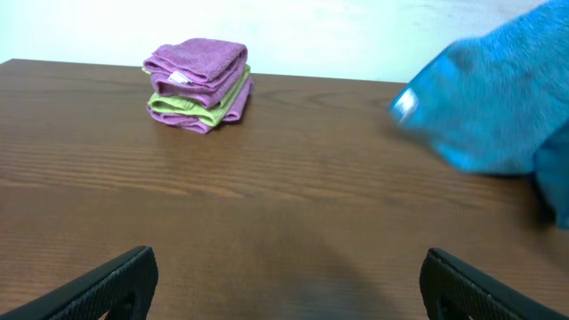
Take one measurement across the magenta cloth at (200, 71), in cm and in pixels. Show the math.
Actual size ≈ 12.7 cm
Endpoints: (144, 61), (238, 78)
Apparent size = √((238 - 144)² + (78 - 61)²) = 96 px
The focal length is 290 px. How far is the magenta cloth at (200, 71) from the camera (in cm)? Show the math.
Distance from the camera = focal length × actual size / apparent size = 290 × 12.7 / 96 = 38.4 cm
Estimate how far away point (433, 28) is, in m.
0.554
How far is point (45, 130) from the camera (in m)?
0.399
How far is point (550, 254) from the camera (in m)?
0.289
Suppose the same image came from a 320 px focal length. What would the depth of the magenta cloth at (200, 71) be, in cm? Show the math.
Distance from the camera = focal length × actual size / apparent size = 320 × 12.7 / 96 = 42.3 cm
